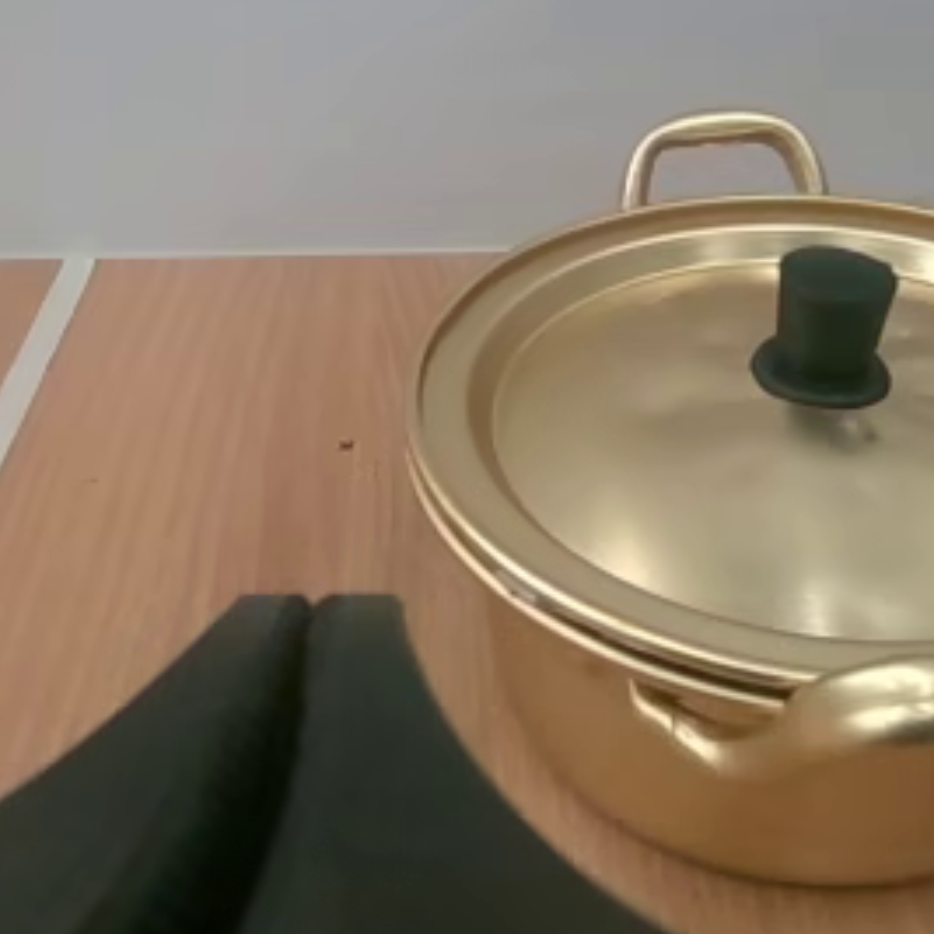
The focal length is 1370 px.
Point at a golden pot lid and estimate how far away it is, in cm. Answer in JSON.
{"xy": [767, 473], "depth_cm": 25.1}
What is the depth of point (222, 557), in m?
0.349
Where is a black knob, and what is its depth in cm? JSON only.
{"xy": [837, 295], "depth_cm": 25.8}
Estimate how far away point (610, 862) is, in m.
0.265
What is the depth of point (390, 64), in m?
0.455
